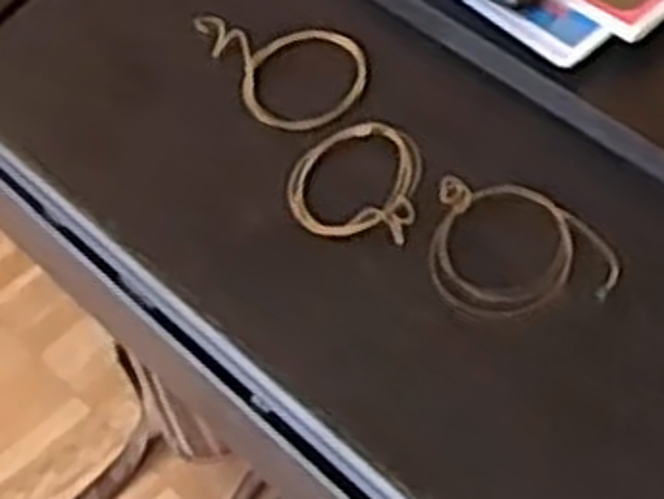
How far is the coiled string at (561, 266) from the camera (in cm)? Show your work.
Opposite edges: (427, 256), (618, 257)
Real span ≈ 8.2 cm
Span in pixels = √((618 − 427)² + (257 − 256)²) = 191 px
Focal length ≈ 1350 px
Distance from the camera = focal length × real span / span in pixels = 1350 × 8.2 / 191 = 58.0 cm
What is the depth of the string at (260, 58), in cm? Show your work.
Opposite edges: (197, 35), (366, 55)
Real span ≈ 8.3 cm
Span in pixels = √((366 − 197)² + (55 − 35)²) = 170 px
Distance from the camera = focal length × real span / span in pixels = 1350 × 8.3 / 170 = 65.9 cm
